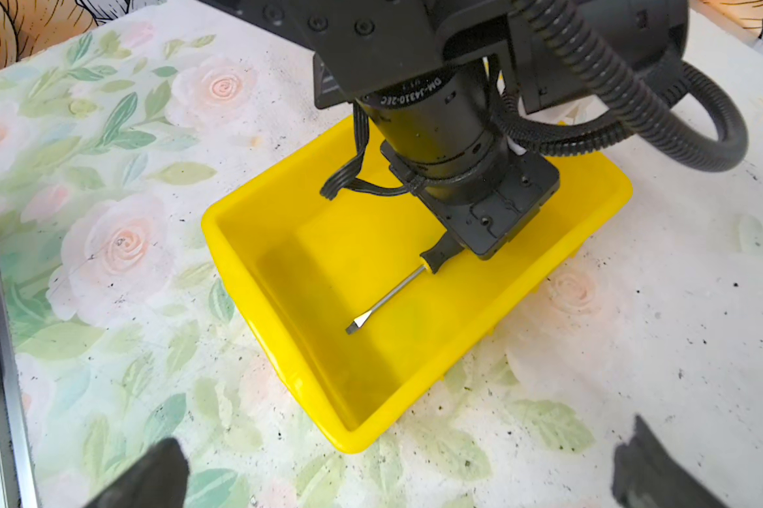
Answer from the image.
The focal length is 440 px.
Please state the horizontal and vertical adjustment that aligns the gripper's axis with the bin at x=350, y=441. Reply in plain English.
It's 1.0 inches to the left and 4.5 inches down.
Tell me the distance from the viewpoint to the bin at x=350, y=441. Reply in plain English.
It's about 8.9 inches away.
